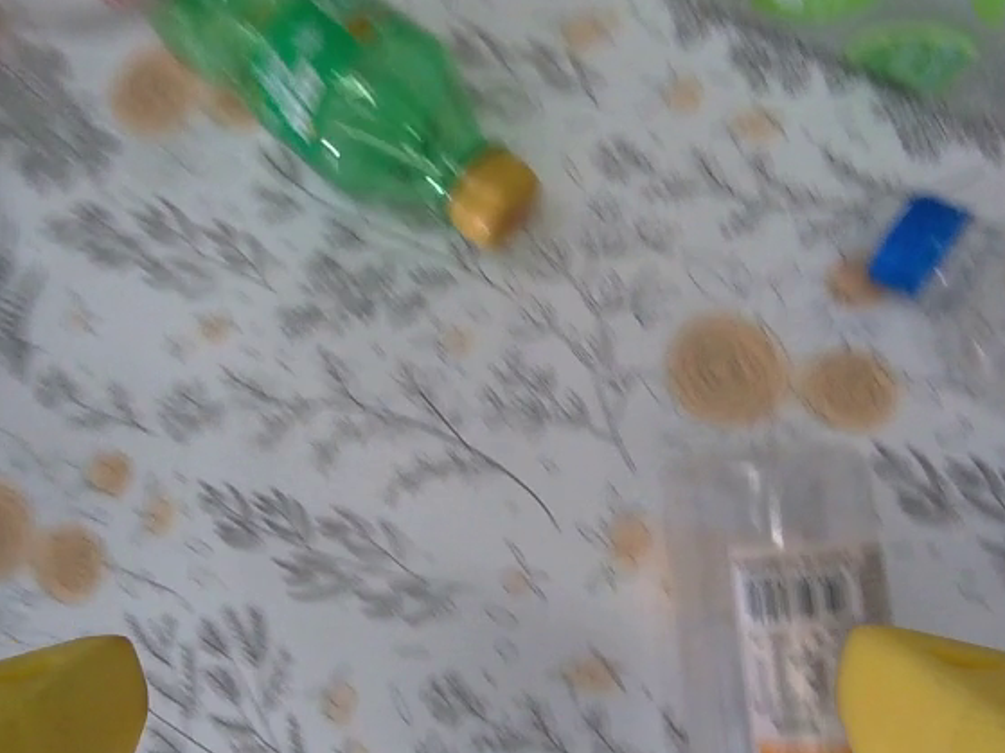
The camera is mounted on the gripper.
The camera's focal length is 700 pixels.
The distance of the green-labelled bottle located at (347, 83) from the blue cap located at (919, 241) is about 18 centimetres.
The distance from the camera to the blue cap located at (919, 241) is 21 centimetres.
